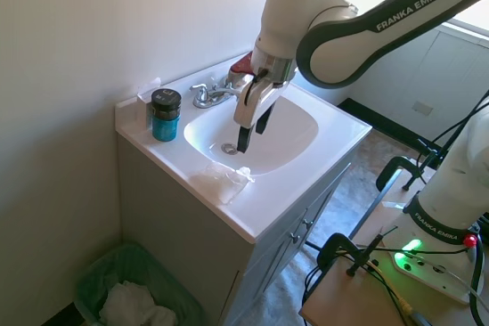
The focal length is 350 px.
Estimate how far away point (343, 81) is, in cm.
50.2
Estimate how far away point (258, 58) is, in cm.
61.5
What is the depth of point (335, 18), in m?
0.510
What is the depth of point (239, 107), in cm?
62.1
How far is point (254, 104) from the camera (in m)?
0.605
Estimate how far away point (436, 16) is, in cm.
43.9
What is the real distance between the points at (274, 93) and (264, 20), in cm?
15.3
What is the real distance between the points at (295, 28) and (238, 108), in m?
0.160
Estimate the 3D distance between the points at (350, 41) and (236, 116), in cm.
22.8
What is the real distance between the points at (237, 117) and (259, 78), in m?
0.078
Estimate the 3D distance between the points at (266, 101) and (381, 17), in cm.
24.9
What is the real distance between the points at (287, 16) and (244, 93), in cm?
14.0
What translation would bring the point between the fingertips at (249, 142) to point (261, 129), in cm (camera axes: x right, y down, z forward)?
2.8, -2.9, 1.6
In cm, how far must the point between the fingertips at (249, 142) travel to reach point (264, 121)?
5.6
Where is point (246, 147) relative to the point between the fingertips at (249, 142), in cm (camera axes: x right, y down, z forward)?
-1.4, 1.3, -5.4
